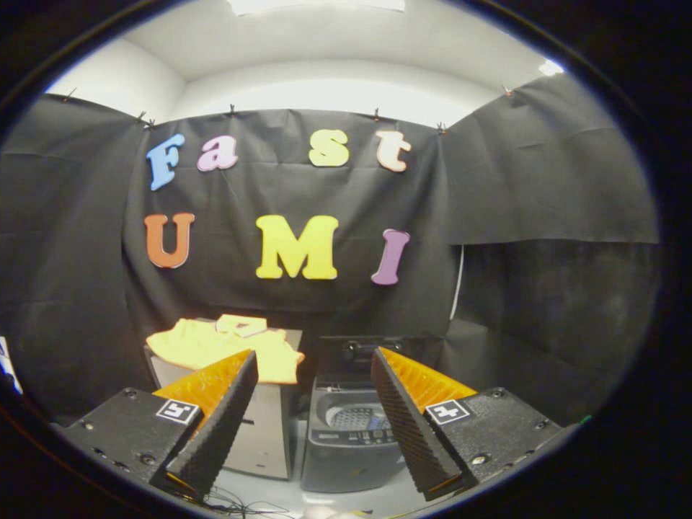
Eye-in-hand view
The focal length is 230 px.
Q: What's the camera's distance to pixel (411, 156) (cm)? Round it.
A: About 106 centimeters
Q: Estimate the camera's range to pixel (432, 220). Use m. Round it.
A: About 1.07 meters
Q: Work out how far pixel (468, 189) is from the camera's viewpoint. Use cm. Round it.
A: About 87 centimeters
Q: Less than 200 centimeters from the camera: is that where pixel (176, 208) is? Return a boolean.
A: True
